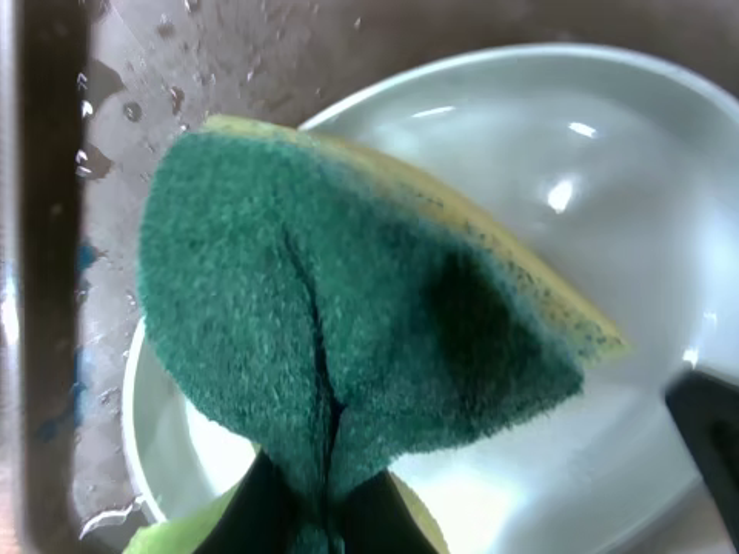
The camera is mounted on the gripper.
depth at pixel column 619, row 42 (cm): 13
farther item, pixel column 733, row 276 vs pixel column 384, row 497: pixel column 733, row 276
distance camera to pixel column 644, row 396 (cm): 18
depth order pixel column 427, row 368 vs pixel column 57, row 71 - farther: pixel column 57, row 71
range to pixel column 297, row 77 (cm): 12
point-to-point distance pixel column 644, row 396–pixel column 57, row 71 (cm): 21
